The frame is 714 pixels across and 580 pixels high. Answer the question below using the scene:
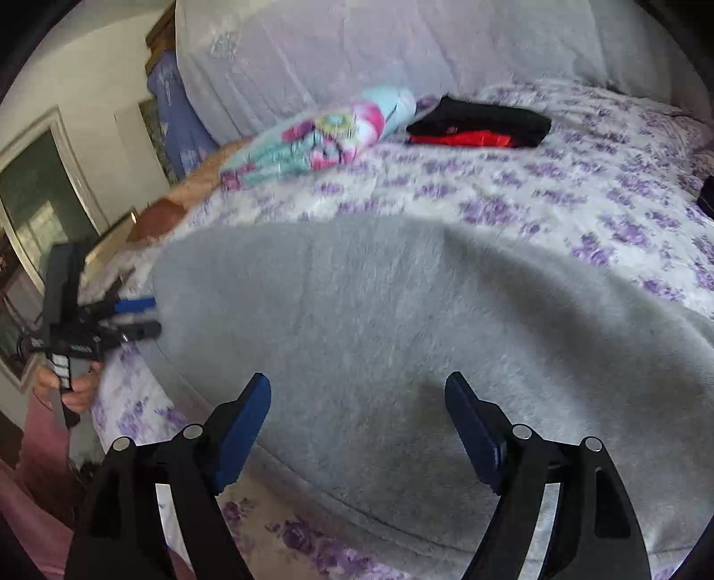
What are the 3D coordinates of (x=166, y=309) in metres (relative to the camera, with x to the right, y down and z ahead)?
(-0.200, 0.018, 0.239)

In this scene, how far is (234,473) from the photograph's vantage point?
0.06 metres

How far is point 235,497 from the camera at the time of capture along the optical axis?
0.11 metres

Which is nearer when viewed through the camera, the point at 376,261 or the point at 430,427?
the point at 430,427

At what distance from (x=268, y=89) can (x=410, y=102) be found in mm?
539

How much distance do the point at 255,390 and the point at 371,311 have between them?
0.289 ft

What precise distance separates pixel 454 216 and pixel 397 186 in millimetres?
128

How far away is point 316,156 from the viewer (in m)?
0.48

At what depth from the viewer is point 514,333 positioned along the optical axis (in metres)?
0.12

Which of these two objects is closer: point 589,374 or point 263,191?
point 589,374

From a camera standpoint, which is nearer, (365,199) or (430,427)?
(430,427)

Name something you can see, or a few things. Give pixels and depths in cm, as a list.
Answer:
- pants (380,322): 15.8 cm
- blanket (322,139): 46.1 cm
- black-and-red garment (482,123): 40.7 cm
- quilt (581,201): 22.1 cm

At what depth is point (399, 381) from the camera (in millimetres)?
133

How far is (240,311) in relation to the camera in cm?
20.4

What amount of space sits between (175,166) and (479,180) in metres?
1.75

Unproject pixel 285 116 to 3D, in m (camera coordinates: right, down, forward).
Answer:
(-0.268, -0.658, 0.864)

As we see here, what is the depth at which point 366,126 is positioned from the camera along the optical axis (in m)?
0.49

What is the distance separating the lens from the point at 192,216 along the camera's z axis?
0.59 m
